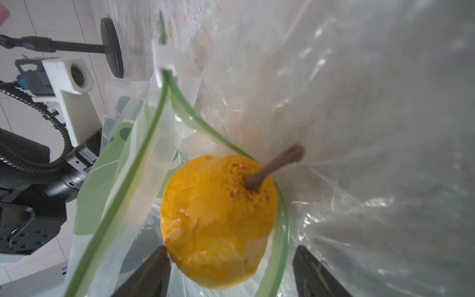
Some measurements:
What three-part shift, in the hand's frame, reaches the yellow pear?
0.006 metres left, 0.031 metres up and 0.009 metres back.

